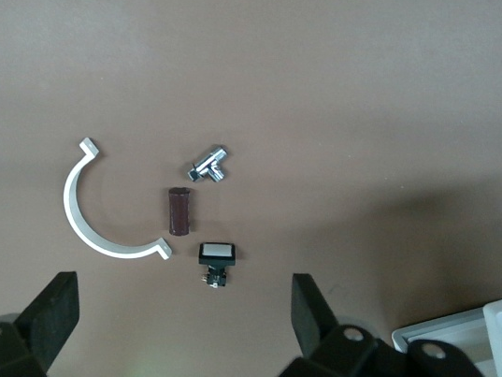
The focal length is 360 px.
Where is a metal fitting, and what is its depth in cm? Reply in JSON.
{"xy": [209, 166], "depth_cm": 47.4}
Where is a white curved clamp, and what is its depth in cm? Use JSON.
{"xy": [88, 227], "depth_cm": 52.1}
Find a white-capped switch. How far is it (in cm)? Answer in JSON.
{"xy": [217, 257], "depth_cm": 49.1}
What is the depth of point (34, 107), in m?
0.490
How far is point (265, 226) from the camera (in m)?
0.510
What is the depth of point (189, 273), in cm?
53.4
